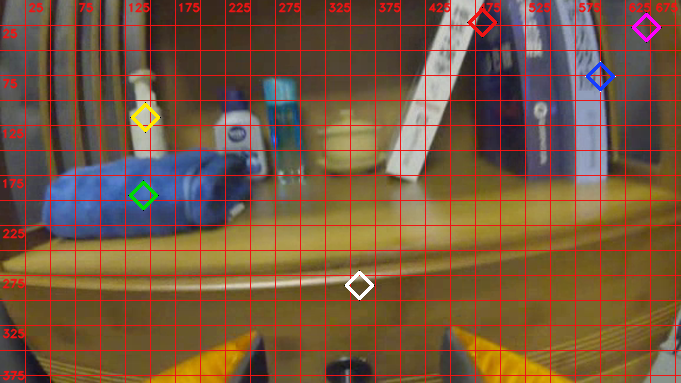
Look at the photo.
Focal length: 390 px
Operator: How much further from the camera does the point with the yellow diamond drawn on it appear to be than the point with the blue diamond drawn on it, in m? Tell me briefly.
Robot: About 0.17 m further away.
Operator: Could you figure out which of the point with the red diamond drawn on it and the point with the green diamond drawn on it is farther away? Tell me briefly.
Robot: The point with the red diamond drawn on it is the more distant one.
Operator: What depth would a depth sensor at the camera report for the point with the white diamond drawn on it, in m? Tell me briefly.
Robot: 0.19 m or so.
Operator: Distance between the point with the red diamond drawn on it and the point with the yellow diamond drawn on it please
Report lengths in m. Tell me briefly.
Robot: Best guess: 0.42 m.
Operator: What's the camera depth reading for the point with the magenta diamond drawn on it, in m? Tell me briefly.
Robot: It's 0.20 m away.
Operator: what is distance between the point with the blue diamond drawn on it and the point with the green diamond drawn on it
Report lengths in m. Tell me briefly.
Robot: It's about 0.39 m.
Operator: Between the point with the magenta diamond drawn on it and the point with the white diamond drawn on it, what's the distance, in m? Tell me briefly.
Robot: Somewhere around 0.30 m.
